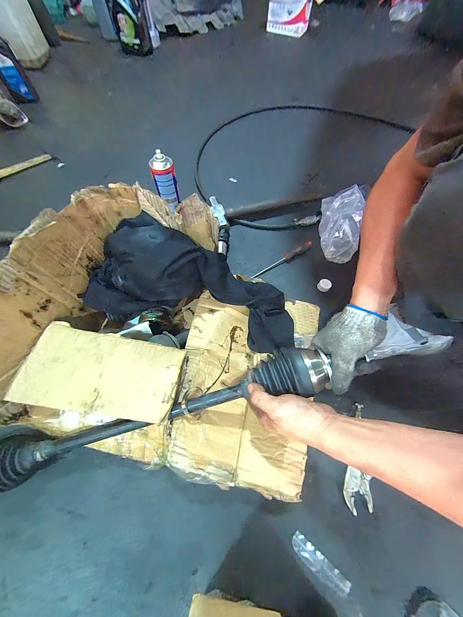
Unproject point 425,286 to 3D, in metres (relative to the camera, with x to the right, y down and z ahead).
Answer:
(0.262, -0.029, 0.296)

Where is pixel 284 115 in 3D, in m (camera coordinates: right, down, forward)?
(0.273, -0.993, 1.124)

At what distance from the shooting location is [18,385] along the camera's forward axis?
1.118ft

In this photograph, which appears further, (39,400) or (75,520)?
(75,520)

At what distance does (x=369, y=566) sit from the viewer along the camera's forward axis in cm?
36.2

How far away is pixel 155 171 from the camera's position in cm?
59.3

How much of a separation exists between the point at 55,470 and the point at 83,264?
0.398 meters

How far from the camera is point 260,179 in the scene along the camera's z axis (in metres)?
1.370

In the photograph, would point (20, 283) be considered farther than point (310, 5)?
No

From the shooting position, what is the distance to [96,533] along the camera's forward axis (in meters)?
0.368

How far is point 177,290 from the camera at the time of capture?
44.9cm

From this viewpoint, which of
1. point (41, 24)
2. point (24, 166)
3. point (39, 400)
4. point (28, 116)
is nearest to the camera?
point (39, 400)

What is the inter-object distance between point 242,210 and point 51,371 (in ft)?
2.072

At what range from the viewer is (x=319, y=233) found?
629mm

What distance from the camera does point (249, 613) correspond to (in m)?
0.203

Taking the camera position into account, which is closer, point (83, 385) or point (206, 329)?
point (83, 385)

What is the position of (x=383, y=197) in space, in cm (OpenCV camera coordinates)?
(23.0, -16.8, 33.0)

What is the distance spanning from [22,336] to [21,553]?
1.156 ft

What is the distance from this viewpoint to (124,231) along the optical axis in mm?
415

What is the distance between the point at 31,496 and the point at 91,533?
0.131 m

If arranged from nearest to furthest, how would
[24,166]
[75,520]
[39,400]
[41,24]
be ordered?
1. [39,400]
2. [75,520]
3. [24,166]
4. [41,24]

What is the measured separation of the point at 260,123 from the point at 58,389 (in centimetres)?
137.5

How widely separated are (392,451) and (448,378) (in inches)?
18.71
